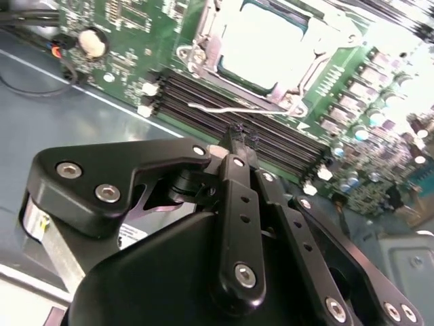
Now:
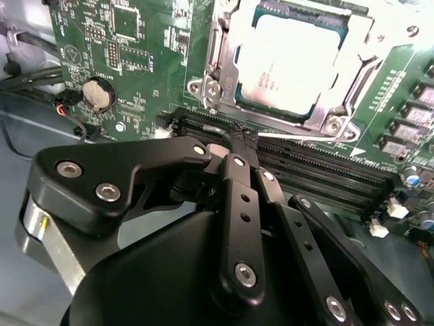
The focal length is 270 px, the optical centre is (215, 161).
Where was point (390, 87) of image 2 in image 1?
[332, 78]
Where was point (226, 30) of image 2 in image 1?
[218, 9]
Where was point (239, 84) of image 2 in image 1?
[221, 56]
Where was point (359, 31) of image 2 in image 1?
[316, 30]
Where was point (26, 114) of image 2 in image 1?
[11, 51]
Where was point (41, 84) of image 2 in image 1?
[31, 24]
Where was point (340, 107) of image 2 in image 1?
[295, 88]
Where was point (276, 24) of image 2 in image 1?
[257, 13]
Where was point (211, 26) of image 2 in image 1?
[206, 4]
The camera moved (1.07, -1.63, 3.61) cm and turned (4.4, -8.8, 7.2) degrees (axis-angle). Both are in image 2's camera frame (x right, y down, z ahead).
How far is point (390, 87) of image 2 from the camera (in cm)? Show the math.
In image 1: (332, 78)
Lens distortion: small
Corrected for the turn = (332, 78) rotated by (-4.4, 8.8, -7.2) degrees = (370, 77)
Parallax in x = 370 - 390 = -20 px
Pixels from centre = 370 - 215 = 155 px
Depth = (focal length * move right - pixels from centre * move ahead) / parallax = (270 * 1.07 - 155 * 3.61) / (-20) = (288.9 - 559.55) / (-20) = -270.65 / (-20) = 13.5 cm
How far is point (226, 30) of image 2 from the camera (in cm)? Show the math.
In image 1: (218, 9)
Lens distortion: small
Corrected for the turn = (218, 9) rotated by (-4.4, 8.8, -7.2) degrees = (241, 32)
Parallax in x = 241 - 226 = 15 px
Pixels from centre = 241 - 215 = 26 px
Depth = (focal length * move right - pixels from centre * move ahead) / parallax = (270 * 1.07 - 26 * 3.61) / 15 = (288.9 - 93.86) / 15 = 195.04 / 15 = 13.0 cm
